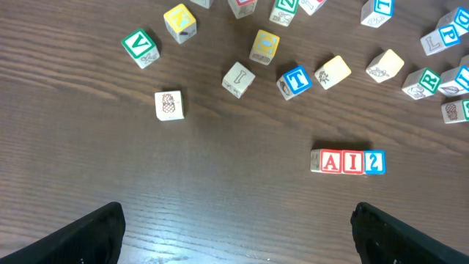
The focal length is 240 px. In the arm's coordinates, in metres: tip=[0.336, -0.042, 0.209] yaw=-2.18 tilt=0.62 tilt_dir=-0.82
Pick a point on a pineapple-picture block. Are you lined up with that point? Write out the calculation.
Pineapple-picture block: pixel (168, 99)
Going straight down, the gripper lands at: (209, 183)
Error right in the picture ~ -0.053 m
Error up in the picture ~ 0.100 m
Picture right, in the arm's axes = (cos(yaw), sin(yaw)) = (cos(-2.18), sin(-2.18)) = (-0.572, -0.820)
Picture up, in the arm's axes = (-sin(yaw), cos(yaw)) = (0.820, -0.572)
Move = error right * picture right + error up * picture up = -0.053 * (-0.572, -0.820) + 0.100 * (0.820, -0.572) = (0.112, -0.014) m
Target = tip + move = (0.336, -0.042) + (0.112, -0.014) = (0.448, -0.056) m
Length of the move = sqrt(0.112**2 + (-0.014)**2) = 0.113 m
Lined up (within 0.02 m)? 0.113 >= 0.02, so no
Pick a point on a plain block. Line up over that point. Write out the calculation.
Plain block: pixel (334, 70)
Going straight down, the gripper lands at: (209, 183)
Error right in the picture ~ 0.159 m
Error up in the picture ~ 0.149 m
Picture right, in the arm's axes = (cos(yaw), sin(yaw)) = (cos(-2.18), sin(-2.18)) = (-0.572, -0.820)
Picture up, in the arm's axes = (-sin(yaw), cos(yaw)) = (0.820, -0.572)
Move = error right * picture right + error up * picture up = 0.159 * (-0.572, -0.820) + 0.149 * (0.820, -0.572) = (0.031, -0.216) m
Target = tip + move = (0.336, -0.042) + (0.031, -0.216) = (0.367, -0.258) m
Length of the move = sqrt(0.031**2 + (-0.216)**2) = 0.218 m
Already lined up (within 0.02 m)? 0.218 >= 0.02, so no
